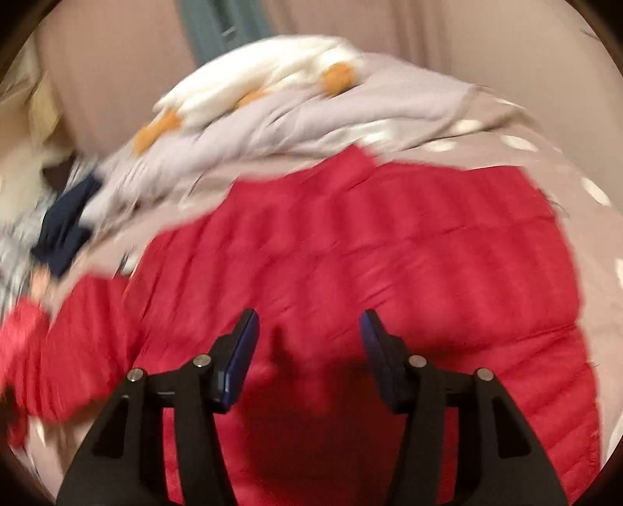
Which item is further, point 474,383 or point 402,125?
point 402,125

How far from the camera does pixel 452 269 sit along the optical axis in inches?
5.59

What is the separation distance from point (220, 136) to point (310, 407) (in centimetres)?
39.5

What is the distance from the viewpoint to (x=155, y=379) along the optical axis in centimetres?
6.6

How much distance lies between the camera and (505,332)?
10.2 cm

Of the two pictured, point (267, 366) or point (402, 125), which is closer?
point (267, 366)

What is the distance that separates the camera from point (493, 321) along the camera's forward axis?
109 mm

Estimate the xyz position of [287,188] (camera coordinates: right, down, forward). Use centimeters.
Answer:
(-2.6, -7.1, 25.2)

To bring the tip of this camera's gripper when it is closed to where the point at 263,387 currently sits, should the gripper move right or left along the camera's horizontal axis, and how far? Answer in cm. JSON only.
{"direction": "left", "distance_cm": 2.9}

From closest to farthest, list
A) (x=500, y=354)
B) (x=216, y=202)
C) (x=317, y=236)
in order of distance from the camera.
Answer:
1. (x=500, y=354)
2. (x=317, y=236)
3. (x=216, y=202)

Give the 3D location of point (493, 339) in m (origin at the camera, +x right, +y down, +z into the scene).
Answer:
(0.106, 0.049, 0.103)

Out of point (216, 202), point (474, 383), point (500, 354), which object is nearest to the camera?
point (474, 383)

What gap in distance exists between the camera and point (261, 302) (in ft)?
0.531

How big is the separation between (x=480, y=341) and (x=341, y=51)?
722 millimetres

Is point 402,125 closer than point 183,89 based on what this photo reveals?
Yes

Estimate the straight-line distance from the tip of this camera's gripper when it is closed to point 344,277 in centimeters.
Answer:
4.0

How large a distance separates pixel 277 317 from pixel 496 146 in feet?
1.343

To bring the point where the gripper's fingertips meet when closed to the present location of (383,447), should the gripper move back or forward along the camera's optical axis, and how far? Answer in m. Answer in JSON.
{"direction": "back", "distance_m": 0.043}

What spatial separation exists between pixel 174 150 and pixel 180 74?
912 mm

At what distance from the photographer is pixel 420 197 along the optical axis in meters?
0.190

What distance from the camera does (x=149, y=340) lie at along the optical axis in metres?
0.163

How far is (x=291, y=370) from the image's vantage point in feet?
0.422

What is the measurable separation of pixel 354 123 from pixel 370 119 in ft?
0.095

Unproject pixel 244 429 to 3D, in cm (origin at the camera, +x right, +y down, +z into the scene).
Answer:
(-3.8, 9.9, 10.6)

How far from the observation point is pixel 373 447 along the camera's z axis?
88 millimetres

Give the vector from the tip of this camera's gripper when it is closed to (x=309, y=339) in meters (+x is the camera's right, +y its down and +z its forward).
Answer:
(-0.003, 0.015, 0.011)

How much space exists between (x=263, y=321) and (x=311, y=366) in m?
0.045
